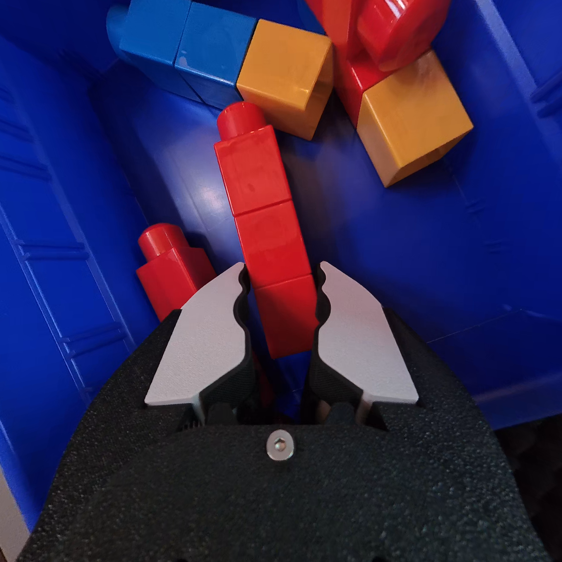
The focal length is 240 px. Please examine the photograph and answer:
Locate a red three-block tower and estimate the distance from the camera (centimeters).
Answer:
(267,231), 11.5 centimeters

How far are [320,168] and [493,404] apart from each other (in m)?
0.140

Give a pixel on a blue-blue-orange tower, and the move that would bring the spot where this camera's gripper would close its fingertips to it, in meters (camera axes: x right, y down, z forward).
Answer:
(212, 54), offset (-0.034, -0.104, -0.026)

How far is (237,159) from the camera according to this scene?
0.112 m

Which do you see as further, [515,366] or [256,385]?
[256,385]

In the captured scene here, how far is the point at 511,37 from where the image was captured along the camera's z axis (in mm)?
78

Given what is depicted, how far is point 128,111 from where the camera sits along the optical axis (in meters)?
0.169

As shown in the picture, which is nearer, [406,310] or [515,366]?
[515,366]

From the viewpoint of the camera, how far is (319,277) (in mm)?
121

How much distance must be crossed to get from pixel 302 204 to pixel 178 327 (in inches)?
4.05

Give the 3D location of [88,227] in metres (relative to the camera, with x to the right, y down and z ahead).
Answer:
(-0.108, -0.030, 0.132)

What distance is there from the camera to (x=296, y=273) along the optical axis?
0.117 meters

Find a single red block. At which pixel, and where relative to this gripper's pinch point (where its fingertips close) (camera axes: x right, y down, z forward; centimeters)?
[173,270], offset (-6.2, 0.3, -0.9)

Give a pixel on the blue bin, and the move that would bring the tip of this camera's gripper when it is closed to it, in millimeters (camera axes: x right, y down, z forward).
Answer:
(426, 258), offset (82, -4, -10)

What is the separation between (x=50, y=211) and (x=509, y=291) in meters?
0.241

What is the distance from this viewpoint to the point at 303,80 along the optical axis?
10.8 centimetres

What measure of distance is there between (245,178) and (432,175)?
4.02 inches

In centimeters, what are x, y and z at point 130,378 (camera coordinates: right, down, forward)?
(-4.3, 2.8, 6.8)

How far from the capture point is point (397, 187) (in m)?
0.134

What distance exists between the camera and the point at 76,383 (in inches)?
3.91

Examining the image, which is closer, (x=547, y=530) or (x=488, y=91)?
(x=488, y=91)
